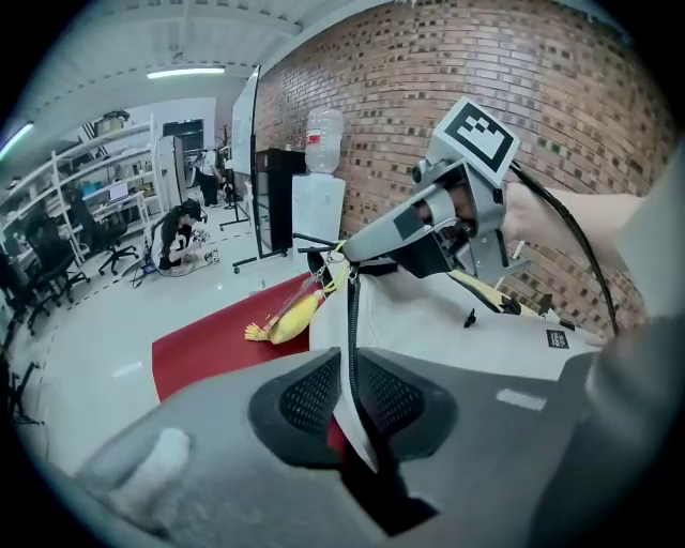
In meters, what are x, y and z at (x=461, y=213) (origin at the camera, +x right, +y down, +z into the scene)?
(0.096, -0.047, 0.113)

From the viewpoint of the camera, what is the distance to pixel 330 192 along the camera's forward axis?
104.9 cm

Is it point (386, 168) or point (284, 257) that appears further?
point (284, 257)

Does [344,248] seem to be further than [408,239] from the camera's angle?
Yes

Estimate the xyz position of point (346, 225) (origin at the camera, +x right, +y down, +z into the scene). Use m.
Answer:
(0.009, -0.395, 1.396)

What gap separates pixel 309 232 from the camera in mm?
1129

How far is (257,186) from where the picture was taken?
4.908 ft

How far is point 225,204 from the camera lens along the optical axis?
301.5 cm

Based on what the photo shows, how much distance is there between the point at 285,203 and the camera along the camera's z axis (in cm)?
145.6

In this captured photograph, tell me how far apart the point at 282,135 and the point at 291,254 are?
1.503 metres

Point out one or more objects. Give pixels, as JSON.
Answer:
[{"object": "yellow toy", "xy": [291, 318]}]

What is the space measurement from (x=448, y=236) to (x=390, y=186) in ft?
3.313

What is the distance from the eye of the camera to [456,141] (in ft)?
0.279

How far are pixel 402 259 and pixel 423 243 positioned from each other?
0.029 m

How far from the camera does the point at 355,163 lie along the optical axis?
1.093 meters

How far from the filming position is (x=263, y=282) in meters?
1.298

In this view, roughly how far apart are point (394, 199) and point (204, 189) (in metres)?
4.023

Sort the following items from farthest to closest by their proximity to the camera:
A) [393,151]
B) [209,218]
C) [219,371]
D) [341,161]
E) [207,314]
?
[209,218]
[341,161]
[207,314]
[393,151]
[219,371]
